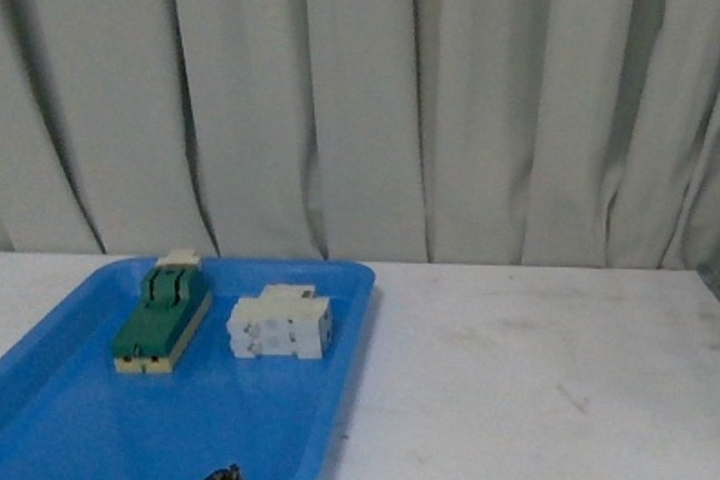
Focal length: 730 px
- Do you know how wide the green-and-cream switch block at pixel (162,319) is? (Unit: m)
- roughly 0.054 meters
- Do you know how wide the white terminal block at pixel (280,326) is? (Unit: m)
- roughly 0.084 meters
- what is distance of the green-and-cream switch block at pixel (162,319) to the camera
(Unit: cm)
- roughly 60.5 centimeters
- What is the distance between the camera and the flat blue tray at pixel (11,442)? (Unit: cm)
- roughly 51.0 centimeters
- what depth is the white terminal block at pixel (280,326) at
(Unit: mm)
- roughly 593 millimeters
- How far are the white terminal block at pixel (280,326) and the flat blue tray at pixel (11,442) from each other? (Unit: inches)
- roughly 8.2 inches
